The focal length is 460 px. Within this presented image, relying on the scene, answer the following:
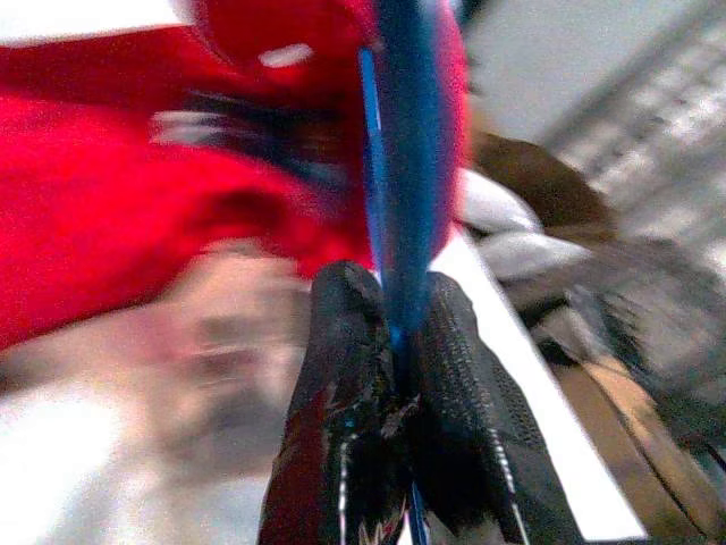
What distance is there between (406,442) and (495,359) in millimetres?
18

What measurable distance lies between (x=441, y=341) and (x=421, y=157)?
0.087 feet

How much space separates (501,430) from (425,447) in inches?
0.44

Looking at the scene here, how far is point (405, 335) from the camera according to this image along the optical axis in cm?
7.2

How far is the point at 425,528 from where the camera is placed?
6.7 cm

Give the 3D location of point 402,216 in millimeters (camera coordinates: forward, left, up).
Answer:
(64, -5, 7)

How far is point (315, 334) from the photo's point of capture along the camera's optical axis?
7.1 cm

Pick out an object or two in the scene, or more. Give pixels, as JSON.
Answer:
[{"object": "blue hanger", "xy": [403, 148]}, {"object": "red garment", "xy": [115, 204]}]

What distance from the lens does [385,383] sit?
2.56 inches

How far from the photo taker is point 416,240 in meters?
0.065

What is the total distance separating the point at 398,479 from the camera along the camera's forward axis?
0.210 ft

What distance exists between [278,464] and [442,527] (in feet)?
0.079

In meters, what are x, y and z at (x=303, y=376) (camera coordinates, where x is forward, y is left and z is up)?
(0.066, 0.009, -0.016)

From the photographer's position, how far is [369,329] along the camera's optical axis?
71 mm

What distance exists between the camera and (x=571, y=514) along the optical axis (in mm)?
54
